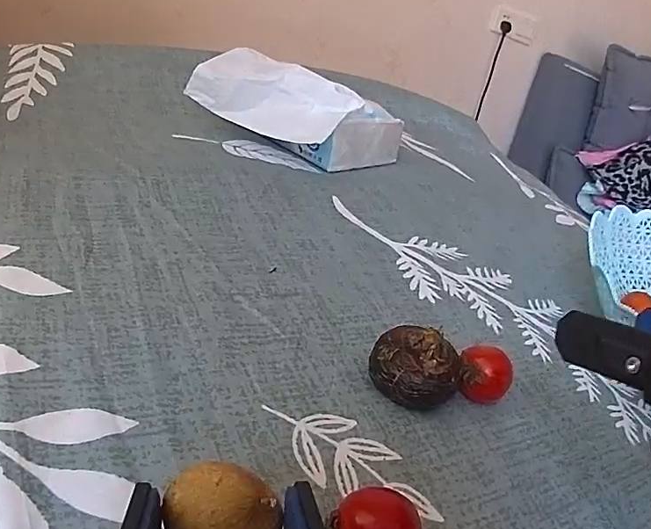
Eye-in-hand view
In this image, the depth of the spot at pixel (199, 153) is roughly 370 mm.
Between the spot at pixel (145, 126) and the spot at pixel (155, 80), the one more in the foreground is the spot at pixel (145, 126).
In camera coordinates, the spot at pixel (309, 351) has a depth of 234 mm.
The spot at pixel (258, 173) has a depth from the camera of 363 mm.
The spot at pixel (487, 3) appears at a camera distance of 1436 mm.
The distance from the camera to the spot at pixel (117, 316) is 216 mm.
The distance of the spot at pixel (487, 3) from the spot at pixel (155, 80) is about 1316 mm.
